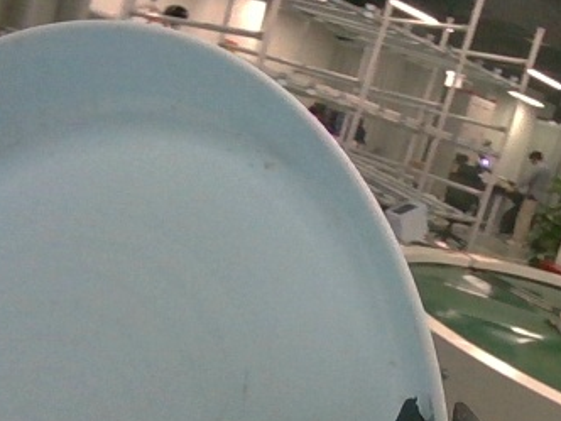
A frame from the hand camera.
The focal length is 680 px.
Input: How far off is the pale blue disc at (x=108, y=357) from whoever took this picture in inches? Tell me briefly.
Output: 5.4 in.
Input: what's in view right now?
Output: A smooth pale blue rounded object fills most of the view up close, with a pool of green water, white racking and a few people in the indoor space behind it.
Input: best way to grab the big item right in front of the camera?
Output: Pinch it by the rim, gently
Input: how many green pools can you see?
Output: Just one
